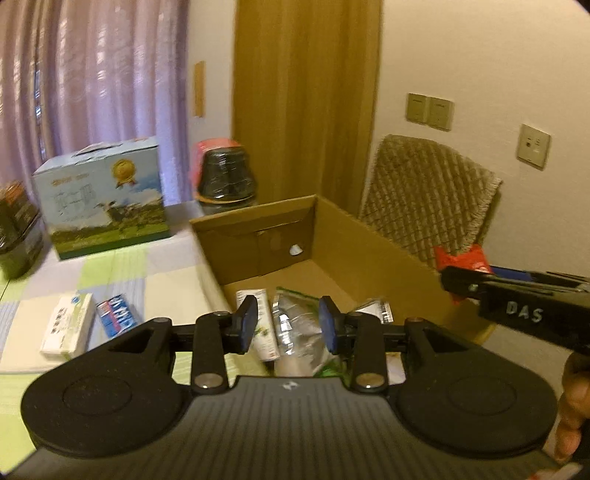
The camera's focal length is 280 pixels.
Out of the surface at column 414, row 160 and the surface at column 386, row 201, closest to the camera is the surface at column 414, row 160.
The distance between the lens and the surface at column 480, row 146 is 22.0 inches.
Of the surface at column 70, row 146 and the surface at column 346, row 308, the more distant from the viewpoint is the surface at column 70, row 146.
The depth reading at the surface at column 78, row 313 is 12.1 inches.
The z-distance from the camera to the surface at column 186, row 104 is 47.7 inches.
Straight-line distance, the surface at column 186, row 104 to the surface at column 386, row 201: 42.0 inches.
